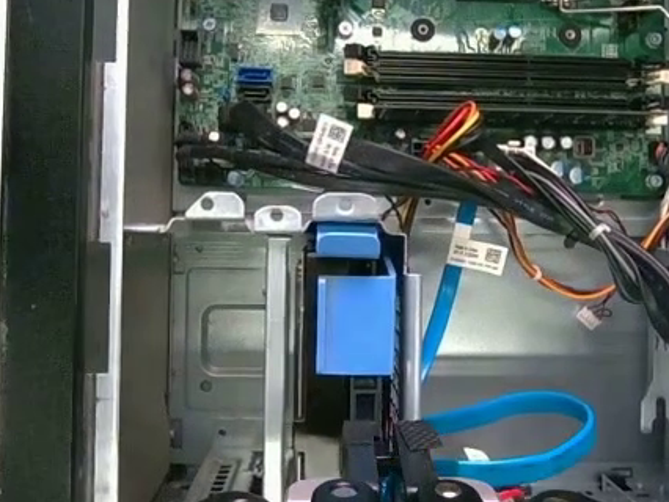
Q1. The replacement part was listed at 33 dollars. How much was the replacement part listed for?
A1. 33 dollars

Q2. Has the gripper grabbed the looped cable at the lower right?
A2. No, it isn't holding that

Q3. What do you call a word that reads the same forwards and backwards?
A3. A word like that is called a palindrome.

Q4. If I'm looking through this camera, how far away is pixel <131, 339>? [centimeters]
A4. 24.1 cm

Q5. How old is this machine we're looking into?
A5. Can't tell from the photo

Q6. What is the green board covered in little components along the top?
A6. A computer motherboard

